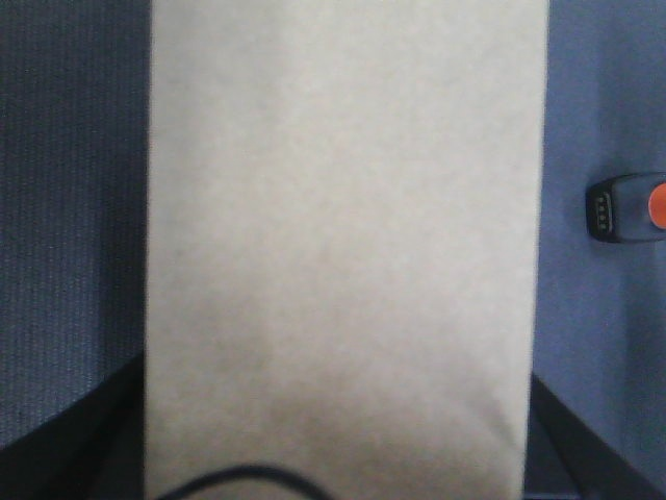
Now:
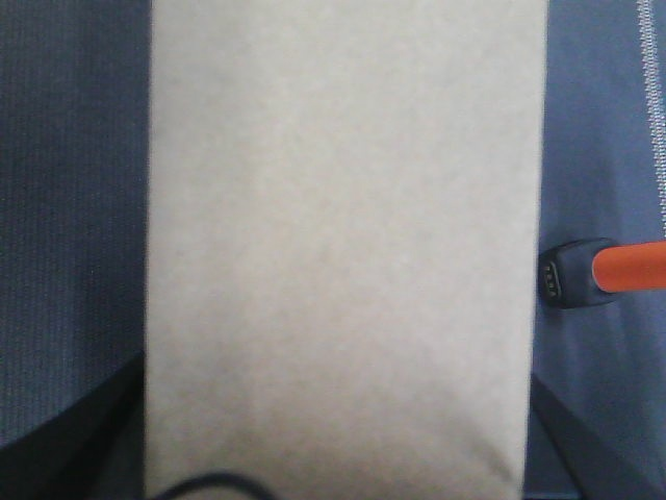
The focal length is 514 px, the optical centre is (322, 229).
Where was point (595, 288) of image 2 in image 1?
[650, 223]
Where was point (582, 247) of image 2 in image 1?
[640, 179]
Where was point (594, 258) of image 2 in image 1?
[652, 192]
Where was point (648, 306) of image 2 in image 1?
out of view
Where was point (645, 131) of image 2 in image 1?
out of view
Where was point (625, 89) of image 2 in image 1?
out of view
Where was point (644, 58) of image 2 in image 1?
out of view
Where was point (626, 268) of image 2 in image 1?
out of view
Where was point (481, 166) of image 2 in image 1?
moved
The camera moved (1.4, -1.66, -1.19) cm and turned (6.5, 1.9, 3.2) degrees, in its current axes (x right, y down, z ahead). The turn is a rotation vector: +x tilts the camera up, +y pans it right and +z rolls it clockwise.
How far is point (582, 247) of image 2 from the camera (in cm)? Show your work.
In image 1: (640, 179)
Lens distortion: small
With the camera's turn undone = (640, 179) rotated by (-6.5, -1.9, -3.2) degrees = (613, 221)
Parallax in x = 613 - 582 = 31 px
Pixels from centre = 613 - 322 = 291 px
Depth = (focal length * move right - pixels from centre * move ahead) / parallax = (514 * 1.4 - 291 * (-1.19)) / 31 = (719.6 - (-346.29)) / 31 = 1065.89 / 31 = 34.4 cm
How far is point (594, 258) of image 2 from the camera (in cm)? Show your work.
In image 1: (652, 192)
Lens distortion: small
With the camera's turn undone = (652, 192) rotated by (-6.5, -1.9, -3.2) degrees = (626, 233)
Parallax in x = 626 - 594 = 32 px
Pixels from centre = 626 - 322 = 304 px
Depth = (focal length * move right - pixels from centre * move ahead) / parallax = (514 * 1.4 - 304 * (-1.19)) / 32 = (719.6 - (-361.76)) / 32 = 1081.36 / 32 = 33.8 cm
